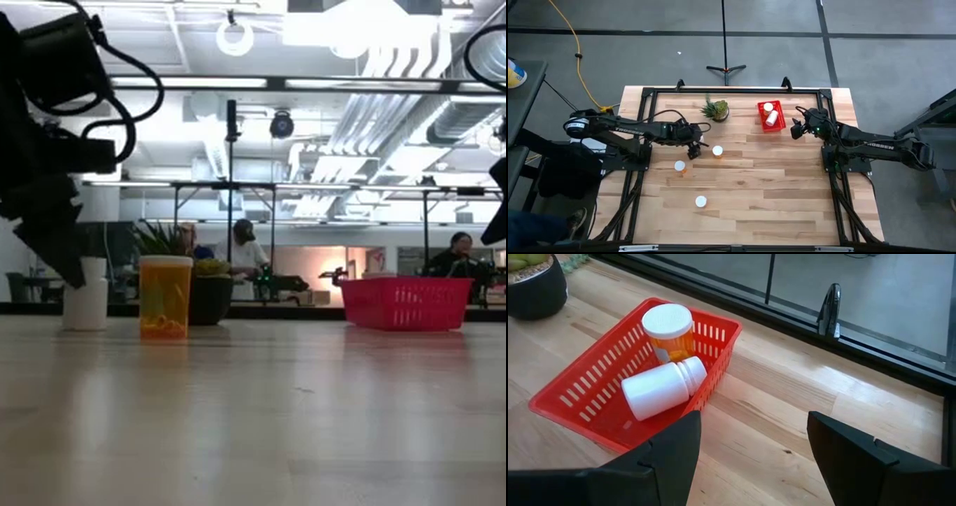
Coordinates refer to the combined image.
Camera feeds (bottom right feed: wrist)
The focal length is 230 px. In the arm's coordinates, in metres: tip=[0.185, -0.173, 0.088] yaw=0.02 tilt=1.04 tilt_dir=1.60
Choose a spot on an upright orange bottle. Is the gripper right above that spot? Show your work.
Upright orange bottle: pixel (668, 328)
Spot straight below the gripper: (752, 479)
Error right in the picture ≈ -0.071 m
Error up in the picture ≈ 0.106 m
Picture right, in the arm's axes = (cos(yaw), sin(yaw)) = (cos(0.02), sin(0.02)) = (1.000, 0.020)
Picture up, in the arm's axes = (-sin(yaw), cos(yaw)) = (-0.020, 1.000)
Move = error right × picture right + error up × picture up = -0.071 × (1.000, 0.020) + 0.106 × (-0.020, 1.000) = (-0.073, 0.105) m
Target = tip + move = (0.185, -0.173) + (-0.073, 0.105) = (0.112, -0.068) m
Length of the move = √((-0.073)² + 0.105²) = 0.128 m
Lined up (within 0.02 m)? 0.128 ≥ 0.02, so no
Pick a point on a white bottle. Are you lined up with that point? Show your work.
White bottle: pixel (659, 388)
Spot straight below the gripper: (752, 479)
Error right in the picture ≈ -0.079 m
Error up in the picture ≈ 0.063 m
Picture right, in the arm's axes = (cos(yaw), sin(yaw)) = (cos(0.02), sin(0.02)) = (1.000, 0.020)
Picture up, in the arm's axes = (-sin(yaw), cos(yaw)) = (-0.020, 1.000)
Move = error right × picture right + error up × picture up = -0.079 × (1.000, 0.020) + 0.063 × (-0.020, 1.000) = (-0.080, 0.061) m
Target = tip + move = (0.185, -0.173) + (-0.080, 0.061) = (0.105, -0.112) m
Length of the move = √((-0.080)² + 0.061²) = 0.101 m
Lined up (within 0.02 m)? 0.101 ≥ 0.02, so no
